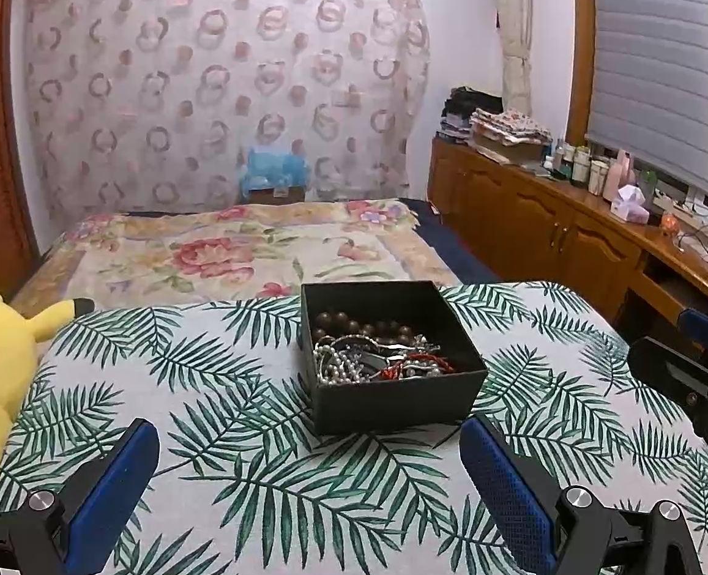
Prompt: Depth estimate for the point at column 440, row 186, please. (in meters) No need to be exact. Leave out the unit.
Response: 2.2

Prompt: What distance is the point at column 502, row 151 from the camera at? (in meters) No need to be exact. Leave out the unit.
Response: 1.7

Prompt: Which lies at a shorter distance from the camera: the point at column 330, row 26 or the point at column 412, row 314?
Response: point at column 412, row 314

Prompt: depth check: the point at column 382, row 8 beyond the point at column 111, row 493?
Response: Yes

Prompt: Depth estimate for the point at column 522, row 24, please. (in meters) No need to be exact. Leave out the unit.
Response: 1.6

